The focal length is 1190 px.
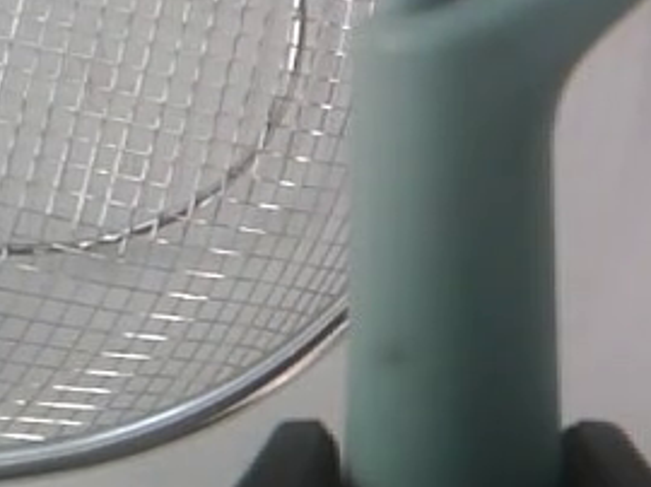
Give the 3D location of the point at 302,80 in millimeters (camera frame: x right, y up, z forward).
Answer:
(-5, 38, 276)

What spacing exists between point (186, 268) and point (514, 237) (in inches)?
7.19

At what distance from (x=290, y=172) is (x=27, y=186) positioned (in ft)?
0.199

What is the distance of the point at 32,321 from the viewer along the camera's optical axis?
0.923 ft

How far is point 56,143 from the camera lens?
281 mm

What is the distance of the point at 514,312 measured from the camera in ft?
0.333

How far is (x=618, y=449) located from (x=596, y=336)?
166 millimetres

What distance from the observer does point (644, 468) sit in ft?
0.331

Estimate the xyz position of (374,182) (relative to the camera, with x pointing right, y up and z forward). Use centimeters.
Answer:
(0.4, 0.5, 10.4)

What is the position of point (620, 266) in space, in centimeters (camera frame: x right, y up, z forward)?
(6.7, -0.5, 26.7)

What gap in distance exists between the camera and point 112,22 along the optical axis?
0.281 meters

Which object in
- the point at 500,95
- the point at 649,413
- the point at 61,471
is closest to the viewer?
the point at 500,95

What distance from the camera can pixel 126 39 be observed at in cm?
28.0

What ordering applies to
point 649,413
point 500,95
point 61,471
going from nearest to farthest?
point 500,95 → point 61,471 → point 649,413

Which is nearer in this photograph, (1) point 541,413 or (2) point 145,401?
(1) point 541,413

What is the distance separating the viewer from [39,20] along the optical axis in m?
0.283

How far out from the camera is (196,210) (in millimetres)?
277

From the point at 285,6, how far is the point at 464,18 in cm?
18.1

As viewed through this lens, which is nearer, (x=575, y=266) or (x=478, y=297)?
(x=478, y=297)

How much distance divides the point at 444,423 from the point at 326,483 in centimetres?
1.8

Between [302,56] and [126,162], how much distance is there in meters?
0.047

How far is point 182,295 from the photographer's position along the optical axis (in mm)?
278

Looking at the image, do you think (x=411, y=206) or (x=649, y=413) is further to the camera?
(x=649, y=413)
